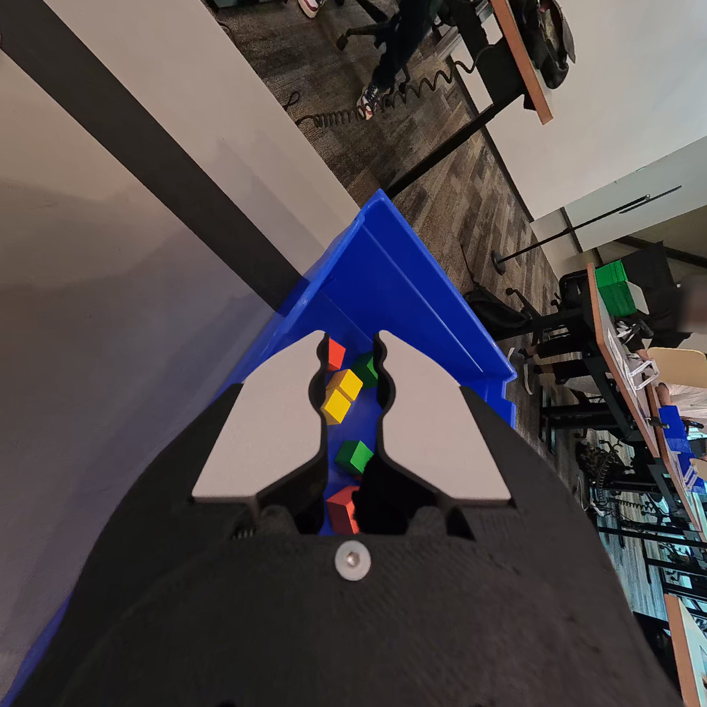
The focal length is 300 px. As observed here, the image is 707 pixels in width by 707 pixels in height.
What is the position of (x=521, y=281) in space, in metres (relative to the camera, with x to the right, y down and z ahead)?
(1.844, -0.794, 3.253)

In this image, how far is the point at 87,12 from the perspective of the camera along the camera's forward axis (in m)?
0.197

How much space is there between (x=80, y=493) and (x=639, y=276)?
317.1cm

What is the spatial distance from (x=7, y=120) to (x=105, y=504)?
20.9cm

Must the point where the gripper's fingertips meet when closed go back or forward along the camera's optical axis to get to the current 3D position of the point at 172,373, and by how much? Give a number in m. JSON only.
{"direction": "forward", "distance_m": 0.039}

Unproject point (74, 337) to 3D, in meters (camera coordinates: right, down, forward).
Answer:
(-0.147, -0.008, 0.157)

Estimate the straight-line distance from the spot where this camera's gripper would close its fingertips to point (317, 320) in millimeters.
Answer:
128

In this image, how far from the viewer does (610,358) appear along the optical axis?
5.201ft

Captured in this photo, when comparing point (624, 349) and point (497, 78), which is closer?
point (497, 78)

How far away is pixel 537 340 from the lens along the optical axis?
8.687 feet

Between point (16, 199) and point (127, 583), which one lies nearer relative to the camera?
point (127, 583)

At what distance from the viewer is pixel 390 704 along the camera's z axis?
1.43 inches

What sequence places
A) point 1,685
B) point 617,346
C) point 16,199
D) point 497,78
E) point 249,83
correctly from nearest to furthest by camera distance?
point 1,685 < point 16,199 < point 249,83 < point 497,78 < point 617,346

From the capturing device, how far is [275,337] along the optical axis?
0.122m

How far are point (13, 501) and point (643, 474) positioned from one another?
13.990 ft

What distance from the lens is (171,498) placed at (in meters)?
0.062

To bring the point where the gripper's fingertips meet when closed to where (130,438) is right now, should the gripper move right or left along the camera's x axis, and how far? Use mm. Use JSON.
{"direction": "left", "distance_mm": 122}

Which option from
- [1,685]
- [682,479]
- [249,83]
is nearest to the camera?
[1,685]

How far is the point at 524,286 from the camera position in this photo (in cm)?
326.3

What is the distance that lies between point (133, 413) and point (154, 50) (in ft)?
0.883

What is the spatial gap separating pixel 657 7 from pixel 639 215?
2.747 m

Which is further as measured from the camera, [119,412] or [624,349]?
[624,349]

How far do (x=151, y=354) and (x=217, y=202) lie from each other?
129 mm

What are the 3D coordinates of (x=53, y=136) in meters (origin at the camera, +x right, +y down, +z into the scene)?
(-0.172, -0.124, 0.170)

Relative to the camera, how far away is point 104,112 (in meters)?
0.191

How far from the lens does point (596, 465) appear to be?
3.095 meters

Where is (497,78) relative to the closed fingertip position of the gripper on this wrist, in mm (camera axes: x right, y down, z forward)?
(493, -931, 869)
